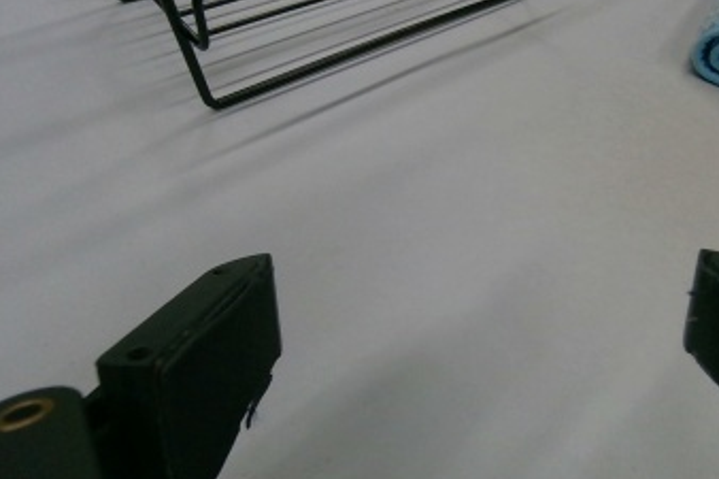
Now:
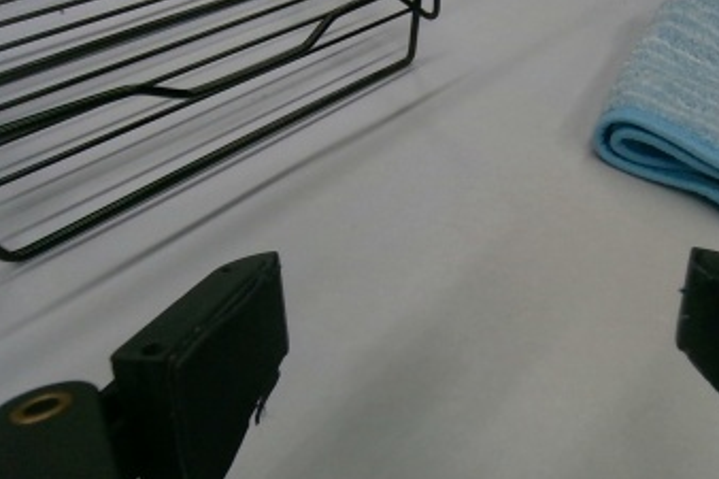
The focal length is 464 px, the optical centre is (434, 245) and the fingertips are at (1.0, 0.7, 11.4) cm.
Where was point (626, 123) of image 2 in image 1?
out of view
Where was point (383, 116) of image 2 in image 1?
[502, 31]
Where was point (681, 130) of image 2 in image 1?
out of view
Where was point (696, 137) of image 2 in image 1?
out of view
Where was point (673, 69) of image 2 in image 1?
out of view
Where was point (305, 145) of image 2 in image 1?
[436, 47]
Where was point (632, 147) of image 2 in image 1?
out of view
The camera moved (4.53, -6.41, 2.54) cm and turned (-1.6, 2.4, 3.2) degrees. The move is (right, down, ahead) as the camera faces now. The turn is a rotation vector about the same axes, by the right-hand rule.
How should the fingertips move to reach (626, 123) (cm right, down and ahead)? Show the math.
In image 1: out of view, so can't triangulate
Depth by eye ≈ 20.8 cm
Right of the camera = (x - centre x) × depth / focal length = (626 - 434) × 20.8 / 464 = 8.6 cm
Down from the camera = (y - centre y) × depth / focal length = (123 - 245) × 20.8 / 464 = -5.5 cm
Offset = (right, down, depth) - fingertips = (8.6, -5.5, 20.8) - (1.0, 0.7, 11.4) = (7.6, -6.2, 9.4) cm
Between the fingers? no
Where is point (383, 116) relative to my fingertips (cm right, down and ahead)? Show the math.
In image 1: (502, 31)
Lens distortion: small
Corrected for the turn = (502, 31) rotated by (1.6, -2.4, -3.2) degrees = (471, 13)
Shift in y = 13 - 116 = -103 px
Pixels from centre = 13 - 245 = -232 px
Depth = (focal length × move down - pixels from centre × move ahead) / shift = (464 × (-6.41) - (-232) × 2.54) / (-103) = (-2974.24 - (-589.28)) / (-103) = -2384.96 / (-103) = 23.2 cm
Right of the camera = (x - centre x) × depth / focal length = (383 - 434) × 23.2 / 464 = -2.6 cm
Down from the camera = (y - centre y) × depth / focal length = (116 - 245) × 23.2 / 464 = -6.4 cm
Offset = (right, down, depth) - fingertips = (-2.6, -6.4, 23.2) - (1.0, 0.7, 11.4) = (-3.6, -7.1, 11.8) cm
Between the fingers? no
